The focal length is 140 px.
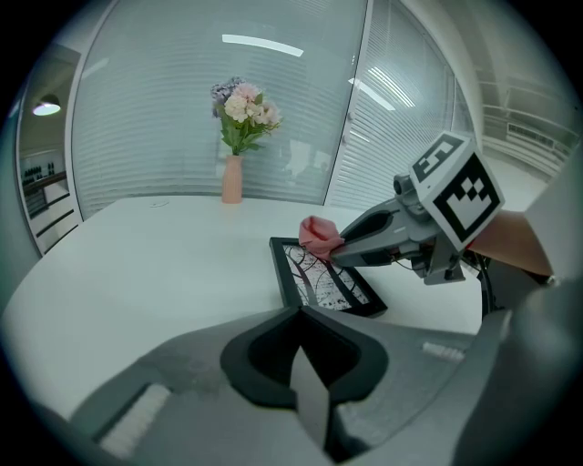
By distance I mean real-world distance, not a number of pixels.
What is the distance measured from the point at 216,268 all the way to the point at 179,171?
414mm

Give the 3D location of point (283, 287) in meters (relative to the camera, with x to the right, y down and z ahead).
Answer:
(-0.010, 0.055, 0.137)

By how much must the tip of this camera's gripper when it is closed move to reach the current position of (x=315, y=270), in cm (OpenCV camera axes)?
(2.1, -0.6, 6.6)

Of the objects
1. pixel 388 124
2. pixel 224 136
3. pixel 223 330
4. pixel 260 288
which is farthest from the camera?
pixel 388 124

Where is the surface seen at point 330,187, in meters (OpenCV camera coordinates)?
(0.150, -0.191, 0.532)

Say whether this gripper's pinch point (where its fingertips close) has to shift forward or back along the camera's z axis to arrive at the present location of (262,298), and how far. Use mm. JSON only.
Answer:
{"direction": "forward", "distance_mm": 22}

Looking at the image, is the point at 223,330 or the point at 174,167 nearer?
the point at 223,330

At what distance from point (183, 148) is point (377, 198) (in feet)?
2.83

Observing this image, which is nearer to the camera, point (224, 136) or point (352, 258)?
point (352, 258)

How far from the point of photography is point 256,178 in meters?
0.44

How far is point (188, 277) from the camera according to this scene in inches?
5.05

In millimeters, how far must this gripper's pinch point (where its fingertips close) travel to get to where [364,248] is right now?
86

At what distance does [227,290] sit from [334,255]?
0.13 meters

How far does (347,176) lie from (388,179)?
290mm

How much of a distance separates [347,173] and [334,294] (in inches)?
21.23

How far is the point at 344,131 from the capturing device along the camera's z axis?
42.3 cm

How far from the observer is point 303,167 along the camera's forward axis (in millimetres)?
469

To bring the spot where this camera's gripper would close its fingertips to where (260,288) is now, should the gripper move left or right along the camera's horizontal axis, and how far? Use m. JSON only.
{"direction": "left", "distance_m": 0.044}

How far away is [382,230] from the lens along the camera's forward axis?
0.447 feet

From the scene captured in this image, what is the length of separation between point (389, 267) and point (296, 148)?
447mm

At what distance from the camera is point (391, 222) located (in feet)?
0.43

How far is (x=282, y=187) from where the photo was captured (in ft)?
1.59

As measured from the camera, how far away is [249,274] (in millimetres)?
157

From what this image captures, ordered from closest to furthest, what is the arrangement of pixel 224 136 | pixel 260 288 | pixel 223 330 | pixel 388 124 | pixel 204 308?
pixel 223 330 < pixel 204 308 < pixel 260 288 < pixel 224 136 < pixel 388 124

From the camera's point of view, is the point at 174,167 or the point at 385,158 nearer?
the point at 174,167

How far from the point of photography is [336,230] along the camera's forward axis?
182mm

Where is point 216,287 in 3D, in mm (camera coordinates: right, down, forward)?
(-81, 56, 129)
